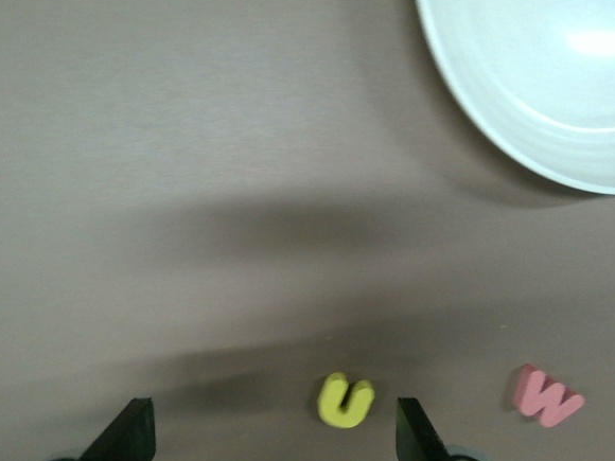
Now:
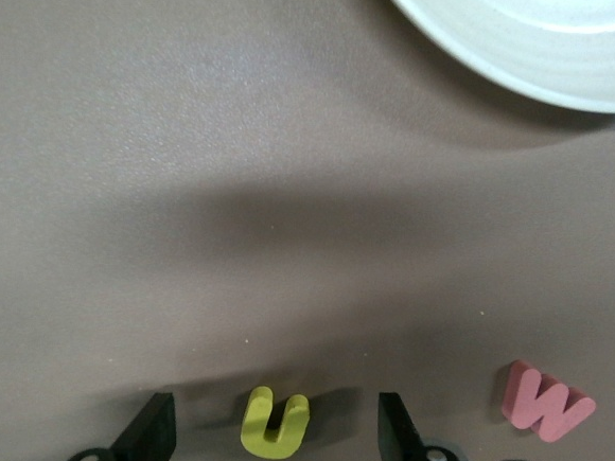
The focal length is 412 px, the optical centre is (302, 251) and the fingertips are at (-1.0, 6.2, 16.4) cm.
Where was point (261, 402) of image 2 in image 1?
[337, 384]
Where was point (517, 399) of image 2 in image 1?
[525, 393]
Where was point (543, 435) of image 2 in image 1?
[543, 421]
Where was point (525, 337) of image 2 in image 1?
[534, 346]
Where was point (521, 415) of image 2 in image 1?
[527, 406]
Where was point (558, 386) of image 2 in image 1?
[557, 384]
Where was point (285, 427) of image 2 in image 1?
[354, 404]
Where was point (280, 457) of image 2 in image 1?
[348, 426]
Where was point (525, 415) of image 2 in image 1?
[530, 406]
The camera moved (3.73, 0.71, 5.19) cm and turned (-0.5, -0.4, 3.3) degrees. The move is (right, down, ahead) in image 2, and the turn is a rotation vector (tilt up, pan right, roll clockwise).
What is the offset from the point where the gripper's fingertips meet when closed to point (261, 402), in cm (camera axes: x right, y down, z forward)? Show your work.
Same point in image 1: (337, 384)
Lens distortion: small
With the camera's turn undone = (337, 384) rotated by (0.5, 0.4, -3.3) degrees = (347, 378)
Shift in x = 347 - 261 = 86 px
Pixels from centre = 347 - 302 = 45 px
Depth = (focal length * move right - pixels from centre * move ahead) / shift = (412 * 3.73 - 45 * 5.19) / 86 = (1536.76 - 233.55) / 86 = 1303.21 / 86 = 15.2 cm
Right of the camera = (x - centre x) * depth / focal length = (261 - 302) * 15.2 / 412 = -1.5 cm
Down from the camera = (y - centre y) * depth / focal length = (402 - 251) * 15.2 / 412 = 5.6 cm
Offset = (right, down, depth) - fingertips = (-1.5, 5.6, 15.2) - (-1.0, 6.2, 16.4) = (-0.5, -0.6, -1.2) cm
If I closed now, would that point be between the fingertips? yes
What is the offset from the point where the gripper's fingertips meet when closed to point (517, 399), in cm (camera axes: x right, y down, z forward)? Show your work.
Same point in image 1: (525, 393)
Lens distortion: small
With the camera's turn undone = (525, 393) rotated by (0.5, 0.4, -3.3) degrees = (536, 376)
Shift in y = 376 - 399 = -23 px
Pixels from centre = 376 - 251 = 125 px
Depth = (focal length * move down - pixels from centre * move ahead) / shift = (412 * 0.71 - 125 * 5.19) / (-23) = (292.52 - 648.75) / (-23) = -356.23 / (-23) = 15.5 cm
Right of the camera = (x - centre x) * depth / focal length = (517 - 302) * 15.5 / 412 = 8.1 cm
Down from the camera = (y - centre y) * depth / focal length = (399 - 251) * 15.5 / 412 = 5.6 cm
Offset = (right, down, depth) - fingertips = (8.1, 5.6, 15.5) - (-1.0, 6.2, 16.4) = (9.1, -0.6, -0.9) cm
If I closed now, would that point be between the fingertips? no
